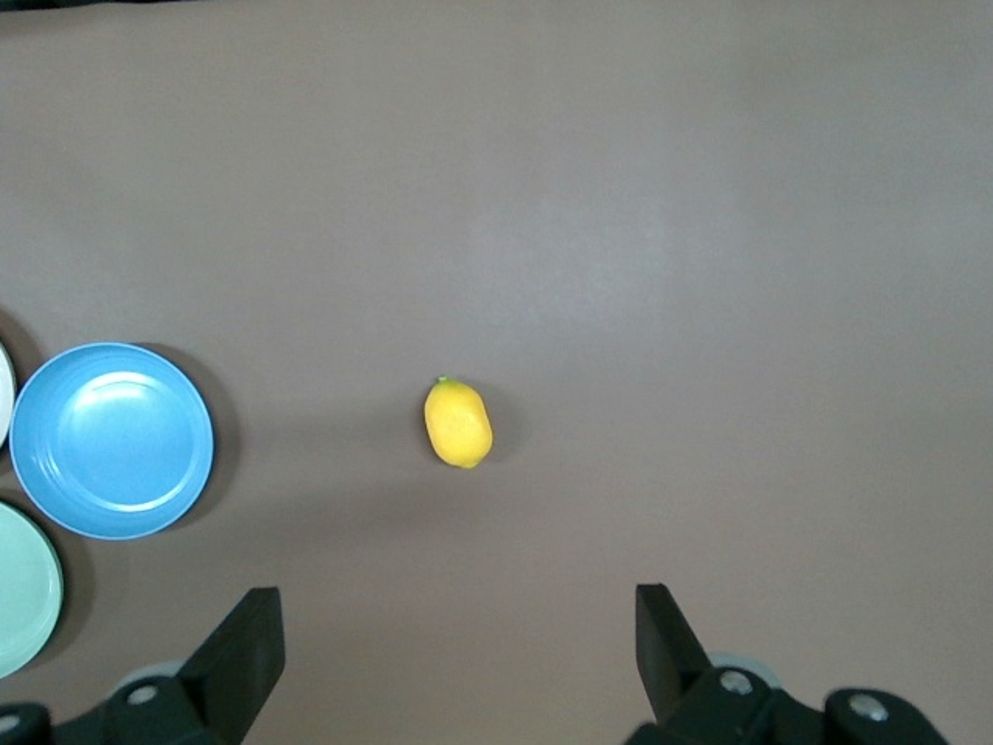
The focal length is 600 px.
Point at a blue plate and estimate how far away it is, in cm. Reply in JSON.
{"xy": [114, 443], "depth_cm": 60.0}
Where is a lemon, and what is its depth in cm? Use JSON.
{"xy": [458, 424], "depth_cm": 56.6}
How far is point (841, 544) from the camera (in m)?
0.639
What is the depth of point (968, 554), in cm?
64.3
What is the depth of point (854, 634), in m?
0.648
